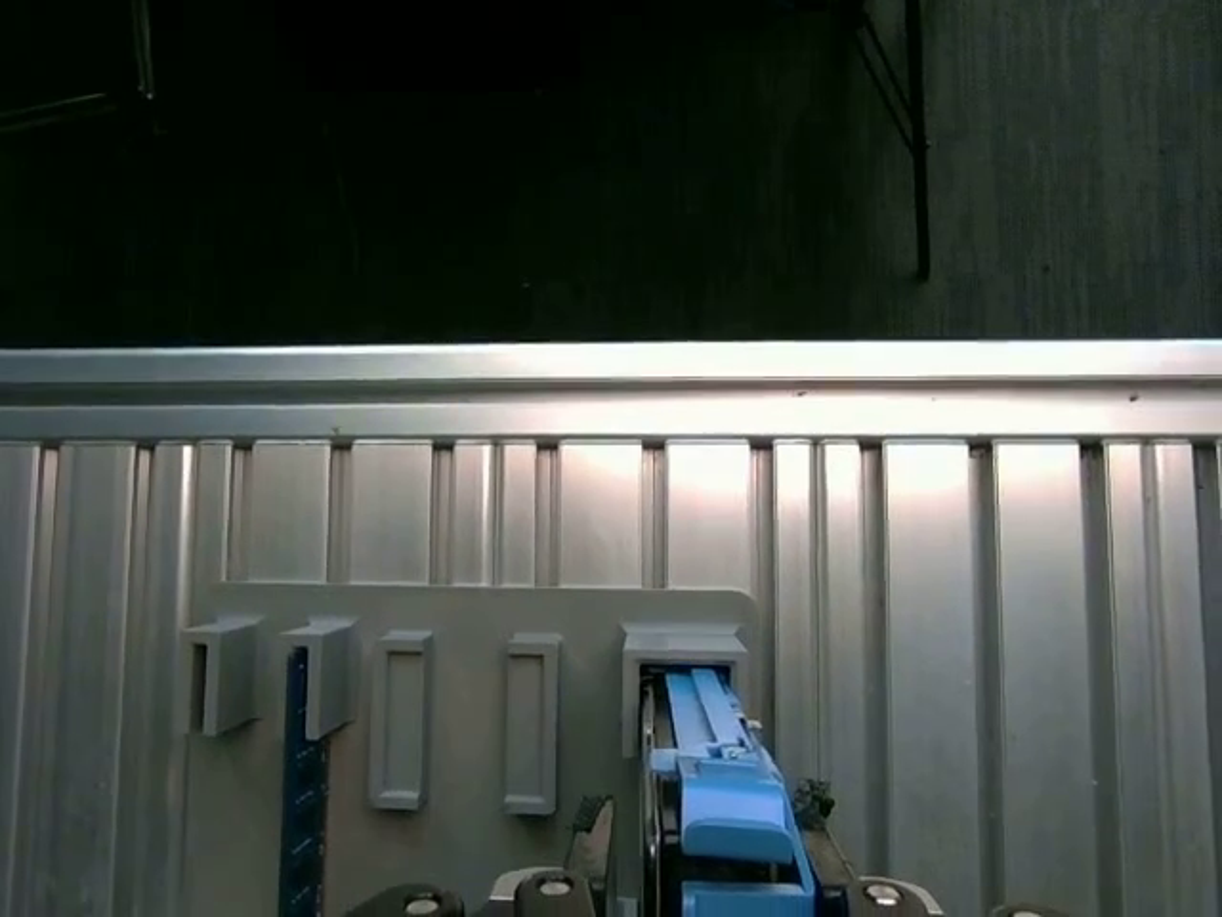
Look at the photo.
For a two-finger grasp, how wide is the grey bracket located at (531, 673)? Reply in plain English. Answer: A gripper closing on the grey bracket located at (531, 673) needs an opening of about 1.7 cm.
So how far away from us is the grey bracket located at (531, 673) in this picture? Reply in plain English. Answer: Relative to the camera, the grey bracket located at (531, 673) sits at a depth of 26.1 cm.
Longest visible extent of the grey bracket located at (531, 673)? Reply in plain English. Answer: The actual length of the grey bracket located at (531, 673) is close to 6.1 cm.
